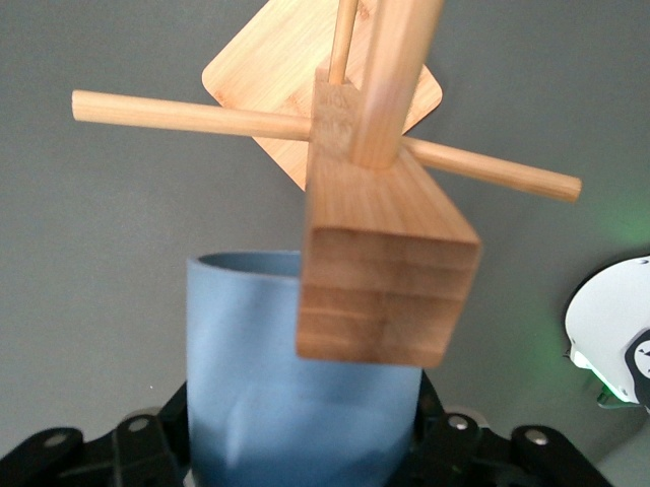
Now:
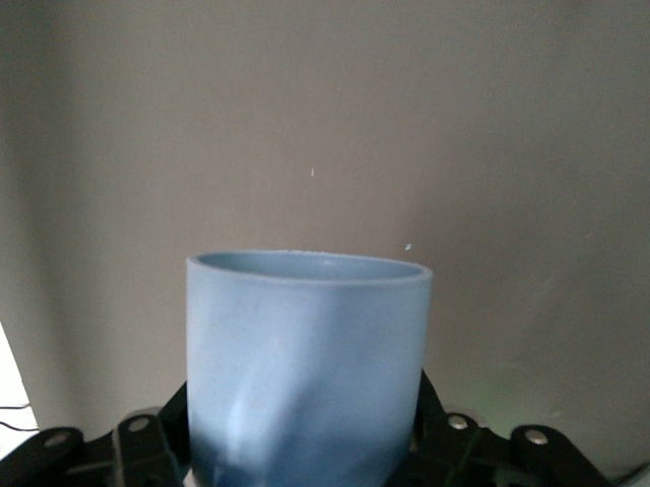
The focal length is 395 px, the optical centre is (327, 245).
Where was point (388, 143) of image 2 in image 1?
hidden
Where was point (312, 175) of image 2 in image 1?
[155, 386]
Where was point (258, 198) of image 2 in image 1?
[101, 397]
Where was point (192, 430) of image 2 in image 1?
on the gripper
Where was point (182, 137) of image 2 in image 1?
[27, 344]
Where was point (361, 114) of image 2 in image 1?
hidden
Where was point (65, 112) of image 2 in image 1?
out of view
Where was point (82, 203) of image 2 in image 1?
out of view
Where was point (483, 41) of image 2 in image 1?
hidden
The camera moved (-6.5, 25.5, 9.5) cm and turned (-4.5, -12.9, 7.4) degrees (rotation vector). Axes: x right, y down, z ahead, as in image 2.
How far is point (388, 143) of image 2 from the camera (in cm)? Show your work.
Same point in image 1: hidden, so can't triangulate
Depth by eye ≈ 45.1 cm
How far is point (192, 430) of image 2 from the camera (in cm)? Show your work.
Same point in image 1: it moves with the camera, so can't triangulate
Depth by eye ≈ 11.4 cm
